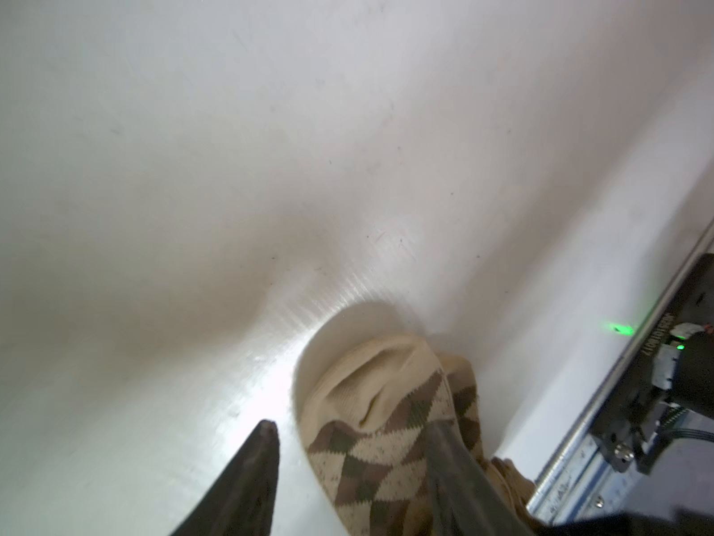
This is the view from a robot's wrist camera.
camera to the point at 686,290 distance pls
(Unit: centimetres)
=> 26.7
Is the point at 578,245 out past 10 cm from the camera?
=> Yes.
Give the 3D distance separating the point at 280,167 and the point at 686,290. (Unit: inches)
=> 14.1
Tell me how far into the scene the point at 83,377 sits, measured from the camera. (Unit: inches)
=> 4.1
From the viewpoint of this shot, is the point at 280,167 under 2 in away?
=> No.
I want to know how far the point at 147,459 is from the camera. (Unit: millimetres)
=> 118
